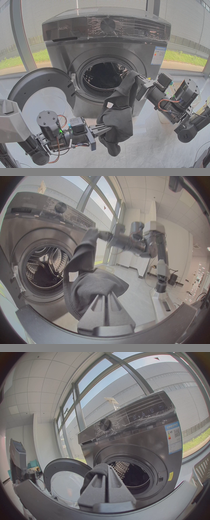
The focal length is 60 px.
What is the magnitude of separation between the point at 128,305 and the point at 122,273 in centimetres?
125.4

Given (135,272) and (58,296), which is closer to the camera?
(58,296)

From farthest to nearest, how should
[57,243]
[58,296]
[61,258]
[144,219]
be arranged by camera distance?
1. [144,219]
2. [61,258]
3. [58,296]
4. [57,243]

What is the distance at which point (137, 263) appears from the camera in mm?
2467

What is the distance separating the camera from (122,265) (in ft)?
8.47

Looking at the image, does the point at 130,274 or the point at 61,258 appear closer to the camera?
the point at 61,258

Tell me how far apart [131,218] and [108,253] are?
6.560 ft

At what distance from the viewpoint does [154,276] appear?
2.05 metres

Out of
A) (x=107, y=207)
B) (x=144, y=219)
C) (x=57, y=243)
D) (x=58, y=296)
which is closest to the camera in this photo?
(x=57, y=243)

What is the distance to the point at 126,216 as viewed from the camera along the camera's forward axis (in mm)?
2192

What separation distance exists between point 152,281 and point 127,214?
3069mm

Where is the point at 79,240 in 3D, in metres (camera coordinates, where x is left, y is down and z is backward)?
(0.161, -0.122, -0.336)

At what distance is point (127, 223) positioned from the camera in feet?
7.31

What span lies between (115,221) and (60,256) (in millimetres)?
2323

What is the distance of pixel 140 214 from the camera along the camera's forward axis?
6.544ft

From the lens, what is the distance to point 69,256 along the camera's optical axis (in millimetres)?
304

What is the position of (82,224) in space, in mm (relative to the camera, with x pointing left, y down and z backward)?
(136, -216, -302)

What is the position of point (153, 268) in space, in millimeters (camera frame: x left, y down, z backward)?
(-2050, 351, -1937)

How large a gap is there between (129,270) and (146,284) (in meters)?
1.05

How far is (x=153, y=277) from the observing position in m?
1.97

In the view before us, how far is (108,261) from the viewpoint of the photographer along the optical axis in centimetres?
236.1

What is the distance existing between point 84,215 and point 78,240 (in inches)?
6.64

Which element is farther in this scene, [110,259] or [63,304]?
[110,259]
